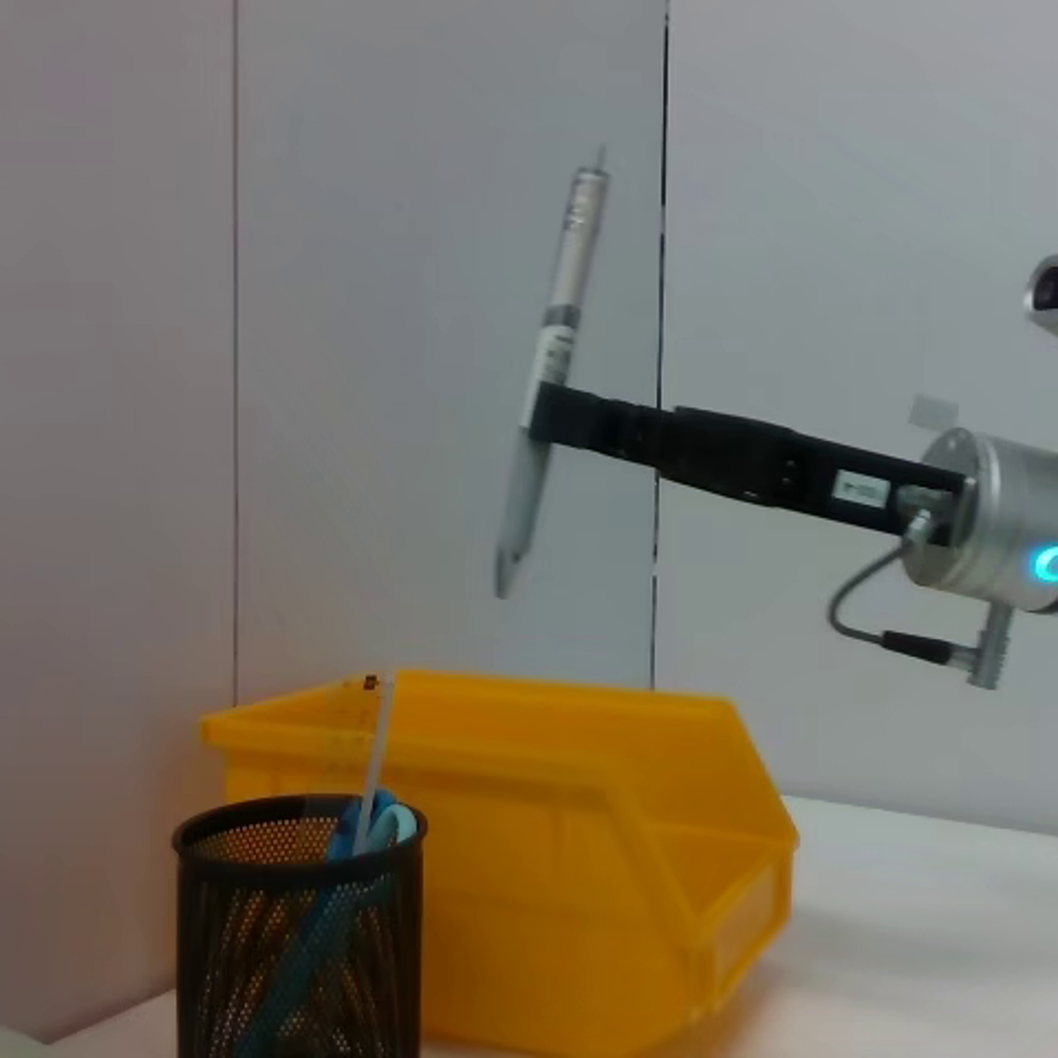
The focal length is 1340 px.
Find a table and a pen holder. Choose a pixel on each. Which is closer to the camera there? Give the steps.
Table: pixel (1008, 937), depth: about 66.7 cm
Pen holder: pixel (298, 929), depth: about 42.3 cm
Comparison: 42.3 < 66.7
Closer: pen holder
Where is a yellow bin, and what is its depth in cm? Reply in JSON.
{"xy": [600, 847], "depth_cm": 49.4}
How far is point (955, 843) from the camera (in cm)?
82.4
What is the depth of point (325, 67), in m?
0.643
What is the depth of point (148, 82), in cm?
54.9
